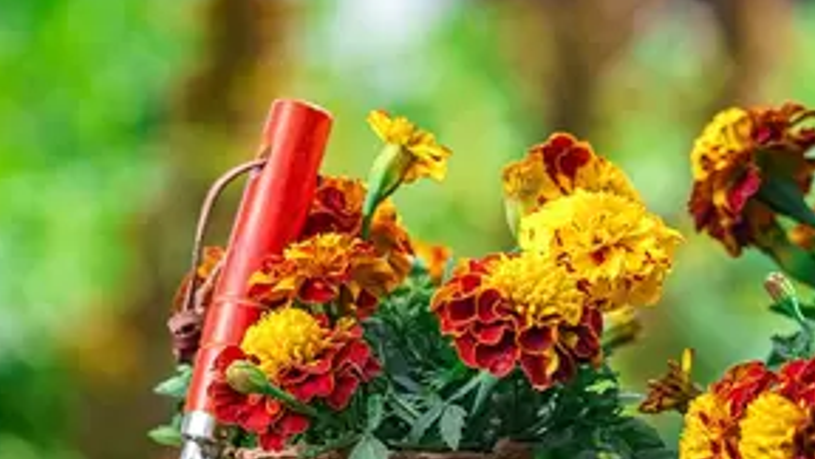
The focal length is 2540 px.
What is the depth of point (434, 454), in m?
0.752
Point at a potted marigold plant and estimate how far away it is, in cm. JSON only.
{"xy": [431, 443], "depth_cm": 75.3}
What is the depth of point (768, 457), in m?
0.675
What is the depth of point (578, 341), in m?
0.735
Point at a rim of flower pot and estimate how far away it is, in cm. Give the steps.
Location: (397, 454)
Opposite edges: (233, 457), (530, 454)
Size in the image = √((530 - 233)² + (457 - 454)²) = 297 px
Physical size ≈ 8.9 cm
Depth = focal length · physical size / size in the image = 2540 · 8.9 / 297 = 76.1 cm
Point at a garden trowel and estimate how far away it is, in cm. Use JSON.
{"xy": [202, 449], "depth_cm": 76.7}
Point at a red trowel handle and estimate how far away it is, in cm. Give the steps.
Location: (261, 230)
Opposite edges: (188, 409), (312, 106)
Size in the image = √((312 - 188)² + (409 - 106)²) = 327 px
Physical size ≈ 10.0 cm
Depth = focal length · physical size / size in the image = 2540 · 10.0 / 327 = 77.7 cm
